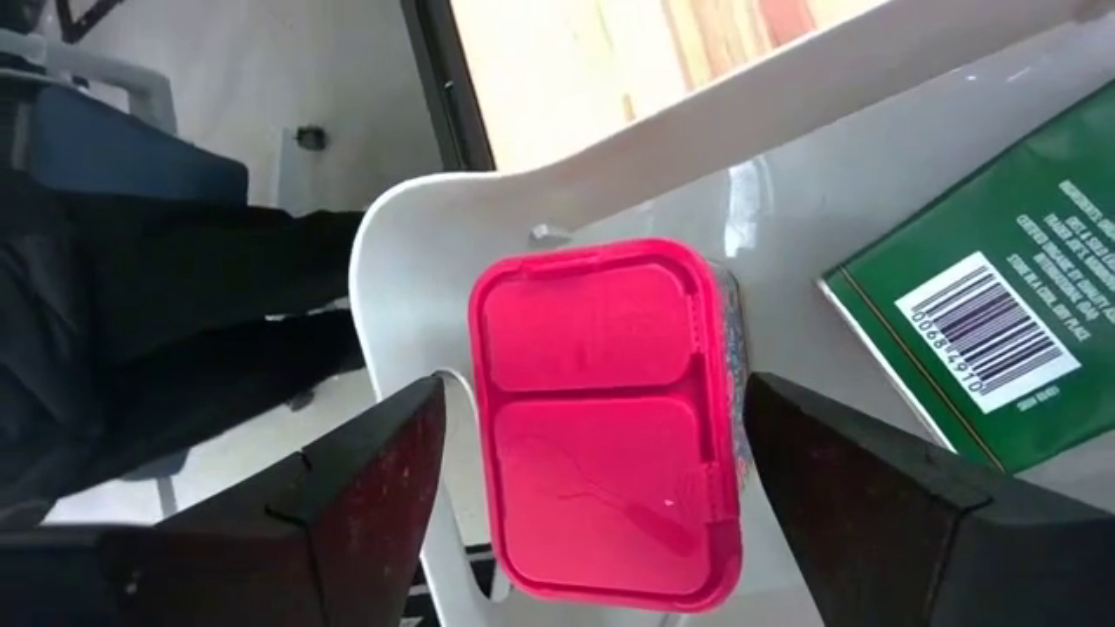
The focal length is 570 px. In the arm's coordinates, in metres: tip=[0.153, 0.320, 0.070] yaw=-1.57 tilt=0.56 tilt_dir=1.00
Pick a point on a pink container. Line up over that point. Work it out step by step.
Pink container: at (601, 418)
Spot straight below the gripper: (606, 410)
Offset right in the image ≈ 0.002 m
Offset up in the image ≈ 0.000 m
Image right, in the arm's axes = (cos(yaw), sin(yaw)) = (cos(-1.57), sin(-1.57)) = (0.001, -1.000)
Image up, in the arm's axes = (-sin(yaw), cos(yaw)) = (1.000, 0.001)
Move = offset right · image right + offset up · image up = 0.002 · (0.001, -1.000) + 0.000 · (1.000, 0.001) = (0.000, -0.002) m
New position = tip + move = (0.153, 0.320) + (0.000, -0.002) = (0.153, 0.318) m
Distance to move = √(0.000² + (-0.002)²) = 0.002 m
Already lined up (within 0.02 m)? 0.002 < 0.02, so yes
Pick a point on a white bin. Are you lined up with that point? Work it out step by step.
White bin: at (575, 159)
Spot straight below the gripper: (606, 410)
Offset right in the image ≈ -0.018 m
Offset up in the image ≈ 0.053 m
Image right, in the arm's axes = (cos(yaw), sin(yaw)) = (cos(-1.57), sin(-1.57)) = (0.001, -1.000)
Image up, in the arm's axes = (-sin(yaw), cos(yaw)) = (1.000, 0.001)
Move = offset right · image right + offset up · image up = -0.018 · (0.001, -1.000) + 0.053 · (1.000, 0.001) = (0.053, 0.018) m
New position = tip + move = (0.153, 0.320) + (0.053, 0.018) = (0.206, 0.338) m
Distance to move = √(0.053² + 0.018²) = 0.056 m
Lined up (within 0.02 m)? 0.056 ≥ 0.02, so no
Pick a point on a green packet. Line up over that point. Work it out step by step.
Green packet: at (993, 281)
Spot straight below the gripper: (606, 410)
Offset right in the image ≈ 0.068 m
Offset up in the image ≈ 0.025 m
Image right, in the arm's axes = (cos(yaw), sin(yaw)) = (cos(-1.57), sin(-1.57)) = (0.001, -1.000)
Image up, in the arm's axes = (-sin(yaw), cos(yaw)) = (1.000, 0.001)
Move = offset right · image right + offset up · image up = 0.068 · (0.001, -1.000) + 0.025 · (1.000, 0.001) = (0.025, -0.068) m
New position = tip + move = (0.153, 0.320) + (0.025, -0.068) = (0.178, 0.252) m
Distance to move = √(0.025² + (-0.068)²) = 0.072 m
Already lined up (within 0.02 m)? 0.072 ≥ 0.02, so no
